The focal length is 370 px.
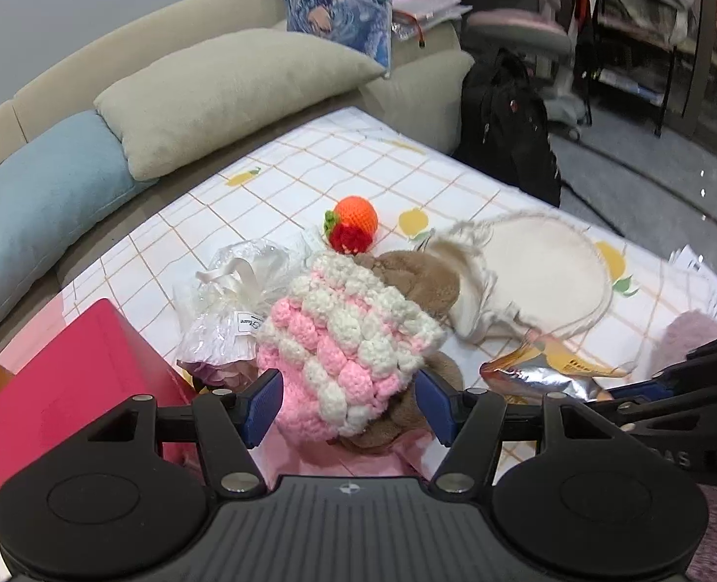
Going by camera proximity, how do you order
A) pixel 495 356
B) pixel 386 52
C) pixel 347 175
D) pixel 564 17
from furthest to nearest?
pixel 564 17 > pixel 386 52 > pixel 347 175 > pixel 495 356

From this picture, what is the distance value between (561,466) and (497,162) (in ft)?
2.541

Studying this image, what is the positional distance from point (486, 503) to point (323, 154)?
17.24 inches

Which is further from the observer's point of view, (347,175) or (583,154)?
(583,154)

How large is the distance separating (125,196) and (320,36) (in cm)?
53.6

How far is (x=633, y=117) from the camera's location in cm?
125.5

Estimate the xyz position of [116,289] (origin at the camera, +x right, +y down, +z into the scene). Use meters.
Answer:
(-0.255, -0.001, 0.325)

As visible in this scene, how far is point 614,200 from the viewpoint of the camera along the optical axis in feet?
2.948

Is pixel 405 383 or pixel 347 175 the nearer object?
pixel 405 383

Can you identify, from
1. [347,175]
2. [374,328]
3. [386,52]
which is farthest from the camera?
[386,52]

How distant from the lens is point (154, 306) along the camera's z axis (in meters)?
0.305

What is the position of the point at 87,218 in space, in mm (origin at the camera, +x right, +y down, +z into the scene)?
(-361, -97, 382)

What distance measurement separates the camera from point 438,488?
59 mm

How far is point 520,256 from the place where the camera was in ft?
0.954

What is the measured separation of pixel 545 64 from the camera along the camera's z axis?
137.8cm

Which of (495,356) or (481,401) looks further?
(495,356)

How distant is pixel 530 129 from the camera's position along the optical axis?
0.717m

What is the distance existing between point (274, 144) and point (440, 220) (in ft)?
0.913

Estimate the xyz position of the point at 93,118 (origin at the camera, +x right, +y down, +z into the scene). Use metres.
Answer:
(-0.471, -0.309, 0.471)

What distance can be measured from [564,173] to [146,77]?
115.0cm

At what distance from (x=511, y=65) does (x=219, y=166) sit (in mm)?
763

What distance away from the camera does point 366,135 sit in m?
0.468

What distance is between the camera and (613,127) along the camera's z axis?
118.2 centimetres
